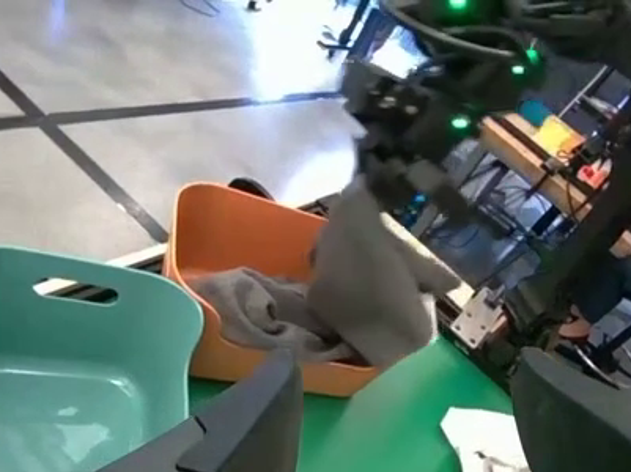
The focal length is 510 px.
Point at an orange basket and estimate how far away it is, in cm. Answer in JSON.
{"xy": [236, 230], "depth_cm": 58.0}
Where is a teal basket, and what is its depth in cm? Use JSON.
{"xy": [24, 383], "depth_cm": 42.5}
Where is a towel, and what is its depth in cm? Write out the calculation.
Position in the image: (257, 301)
Edge pixels: (263, 348), (283, 280)
Size in pixels = √((283 − 263)² + (348 − 280)²) = 71 px
Actual size ≈ 7.0 cm
Depth = focal length × actual size / size in pixels = 510 × 7.0 / 71 = 50.3 cm
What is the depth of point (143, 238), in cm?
178.5
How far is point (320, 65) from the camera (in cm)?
398.7
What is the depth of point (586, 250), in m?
0.643
